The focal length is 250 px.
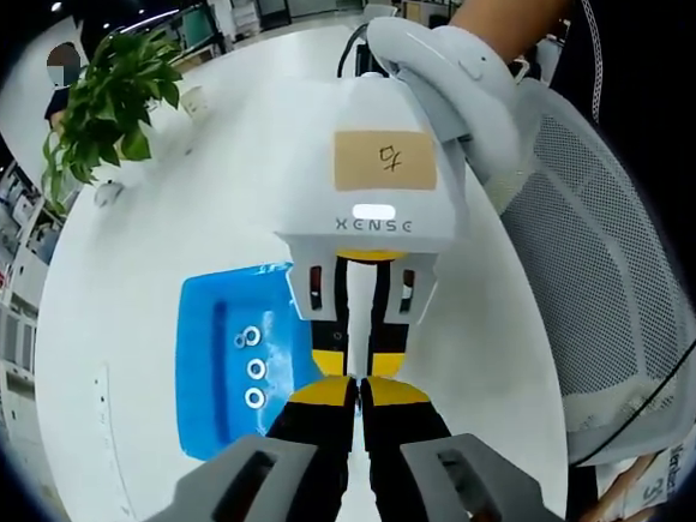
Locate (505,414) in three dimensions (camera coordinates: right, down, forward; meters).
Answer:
(0.144, 0.142, 0.168)

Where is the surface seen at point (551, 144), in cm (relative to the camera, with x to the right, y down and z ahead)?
(25.0, -14.6, 21.3)

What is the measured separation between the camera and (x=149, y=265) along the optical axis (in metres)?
0.29

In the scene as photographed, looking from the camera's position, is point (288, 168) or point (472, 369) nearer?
point (288, 168)

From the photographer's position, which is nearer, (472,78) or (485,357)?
(472,78)

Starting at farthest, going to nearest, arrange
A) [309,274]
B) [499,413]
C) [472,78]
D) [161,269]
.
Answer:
[161,269]
[499,413]
[309,274]
[472,78]

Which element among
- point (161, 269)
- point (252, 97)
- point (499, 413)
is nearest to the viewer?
point (499, 413)

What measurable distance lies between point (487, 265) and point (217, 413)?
12.43 inches

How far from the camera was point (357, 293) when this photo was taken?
244 mm

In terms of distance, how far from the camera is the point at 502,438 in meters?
0.16

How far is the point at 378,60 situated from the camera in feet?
0.20

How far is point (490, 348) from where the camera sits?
20.2 cm

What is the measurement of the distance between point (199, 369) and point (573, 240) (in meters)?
0.43

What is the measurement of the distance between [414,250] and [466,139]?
3.7 centimetres

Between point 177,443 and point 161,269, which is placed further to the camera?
point 161,269

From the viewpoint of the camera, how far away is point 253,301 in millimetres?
243

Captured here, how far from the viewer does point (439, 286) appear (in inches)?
9.35

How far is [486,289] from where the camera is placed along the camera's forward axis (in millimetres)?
229

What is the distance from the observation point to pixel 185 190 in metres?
0.36

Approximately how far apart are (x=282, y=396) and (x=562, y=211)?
0.37 metres

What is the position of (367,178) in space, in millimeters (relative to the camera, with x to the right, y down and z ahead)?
(5, -20, 58)

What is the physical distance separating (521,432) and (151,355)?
416 mm

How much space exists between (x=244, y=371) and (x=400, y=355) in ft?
0.51
